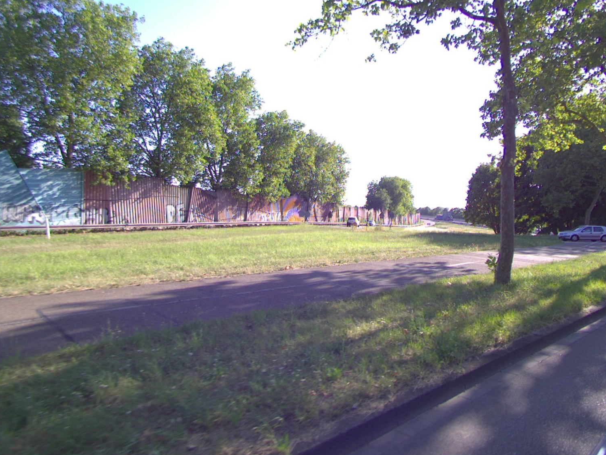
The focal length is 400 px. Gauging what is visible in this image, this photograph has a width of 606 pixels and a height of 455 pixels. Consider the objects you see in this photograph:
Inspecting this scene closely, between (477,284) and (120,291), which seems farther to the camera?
(477,284)

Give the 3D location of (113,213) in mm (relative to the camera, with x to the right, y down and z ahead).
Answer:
(-16169, -1109, 34411)

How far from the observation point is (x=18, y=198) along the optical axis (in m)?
27.4

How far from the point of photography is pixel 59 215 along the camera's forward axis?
30327 mm

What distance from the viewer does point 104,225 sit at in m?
32.5

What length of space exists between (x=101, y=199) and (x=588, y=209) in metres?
57.6

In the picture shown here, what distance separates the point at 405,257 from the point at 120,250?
34.6 feet

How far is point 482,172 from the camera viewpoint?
7749 cm

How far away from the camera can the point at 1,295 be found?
7192 millimetres

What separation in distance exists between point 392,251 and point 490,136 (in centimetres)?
648

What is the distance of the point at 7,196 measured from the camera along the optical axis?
88.0ft

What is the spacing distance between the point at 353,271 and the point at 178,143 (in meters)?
31.7

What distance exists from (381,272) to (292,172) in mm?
56894

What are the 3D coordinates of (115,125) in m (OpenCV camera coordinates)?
(-14.76, -7.74, 31.62)

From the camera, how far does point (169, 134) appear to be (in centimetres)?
3975

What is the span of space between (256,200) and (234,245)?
125 feet

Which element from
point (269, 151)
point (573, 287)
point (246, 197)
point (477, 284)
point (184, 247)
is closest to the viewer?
point (573, 287)

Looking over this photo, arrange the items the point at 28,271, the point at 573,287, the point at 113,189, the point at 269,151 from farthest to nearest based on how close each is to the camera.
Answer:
the point at 269,151 → the point at 113,189 → the point at 28,271 → the point at 573,287

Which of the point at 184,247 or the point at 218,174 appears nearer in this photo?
the point at 184,247

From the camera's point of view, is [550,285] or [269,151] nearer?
[550,285]

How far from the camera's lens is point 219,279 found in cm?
921

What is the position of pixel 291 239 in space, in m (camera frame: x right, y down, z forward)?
(-0.63, 0.64, 22.38)

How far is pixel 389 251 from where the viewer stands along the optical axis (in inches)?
660
